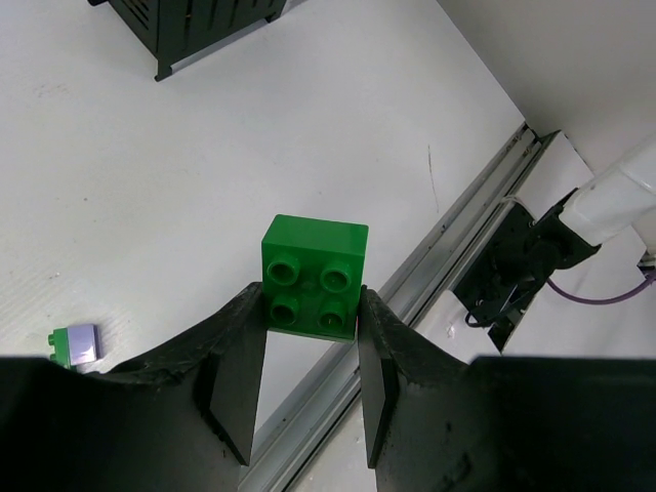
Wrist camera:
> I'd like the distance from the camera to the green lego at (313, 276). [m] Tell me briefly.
Roughly 0.128 m from the viewpoint.
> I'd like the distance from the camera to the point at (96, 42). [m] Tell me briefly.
Roughly 0.415 m from the viewpoint.
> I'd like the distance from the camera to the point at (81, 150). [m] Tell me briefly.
Roughly 0.388 m from the viewpoint.
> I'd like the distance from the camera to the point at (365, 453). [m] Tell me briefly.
Roughly 0.439 m from the viewpoint.
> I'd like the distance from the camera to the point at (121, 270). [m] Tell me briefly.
Roughly 0.382 m from the viewpoint.
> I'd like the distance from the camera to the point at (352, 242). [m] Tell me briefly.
Roughly 0.128 m from the viewpoint.
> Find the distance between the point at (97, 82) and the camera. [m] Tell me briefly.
About 0.407 m from the camera.
